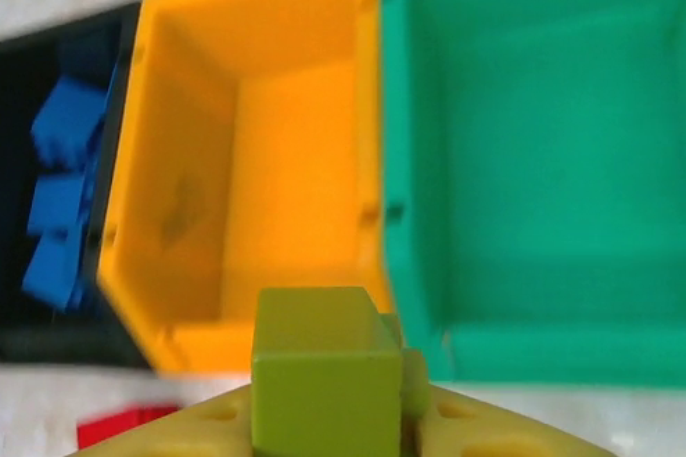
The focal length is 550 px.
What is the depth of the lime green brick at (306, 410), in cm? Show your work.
Actual span ≈ 1.8 cm
Opposite edges: (251, 410), (401, 410)
Span in pixels = 401 − 251 = 150 px
Depth = focal length × actual span / span in pixels = 550 × 1.8 / 150 = 6.6 cm
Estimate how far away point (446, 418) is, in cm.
7.6
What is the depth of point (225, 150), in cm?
30.5
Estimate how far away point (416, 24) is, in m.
0.220
